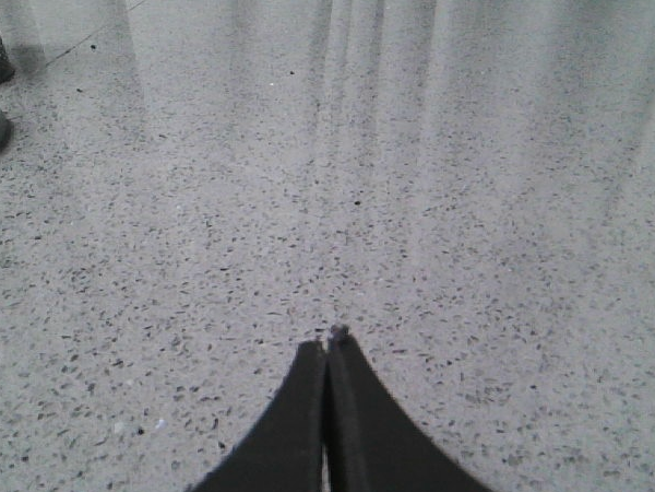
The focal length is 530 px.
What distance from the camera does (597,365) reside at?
0.175 meters

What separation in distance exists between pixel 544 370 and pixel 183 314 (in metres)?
0.124

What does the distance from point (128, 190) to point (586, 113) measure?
0.893ft

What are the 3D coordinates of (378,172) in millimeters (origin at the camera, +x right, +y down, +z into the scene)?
(26, -38, 274)

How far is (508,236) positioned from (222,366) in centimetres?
13.2

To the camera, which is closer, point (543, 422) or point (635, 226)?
point (543, 422)

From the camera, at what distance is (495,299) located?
199 mm

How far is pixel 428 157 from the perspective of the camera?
11.24 inches

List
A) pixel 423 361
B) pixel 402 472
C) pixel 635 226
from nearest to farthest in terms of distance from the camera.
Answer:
pixel 402 472, pixel 423 361, pixel 635 226

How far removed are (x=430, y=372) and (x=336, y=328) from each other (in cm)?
3.3

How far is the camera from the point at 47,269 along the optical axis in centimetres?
21.3

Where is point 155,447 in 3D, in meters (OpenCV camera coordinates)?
(-0.048, 0.056, 0.152)

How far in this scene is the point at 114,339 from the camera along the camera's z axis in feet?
0.604

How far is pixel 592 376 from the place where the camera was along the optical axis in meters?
0.171

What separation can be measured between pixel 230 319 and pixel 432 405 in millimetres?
75

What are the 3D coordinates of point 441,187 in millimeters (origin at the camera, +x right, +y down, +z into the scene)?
(56, -29, 262)

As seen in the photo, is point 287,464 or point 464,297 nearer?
point 287,464

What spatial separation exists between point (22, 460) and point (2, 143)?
0.212 meters

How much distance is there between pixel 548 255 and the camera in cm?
22.0

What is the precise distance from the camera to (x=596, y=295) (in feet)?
0.657

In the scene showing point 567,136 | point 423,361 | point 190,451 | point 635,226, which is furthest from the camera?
point 567,136

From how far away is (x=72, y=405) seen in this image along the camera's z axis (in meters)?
0.164
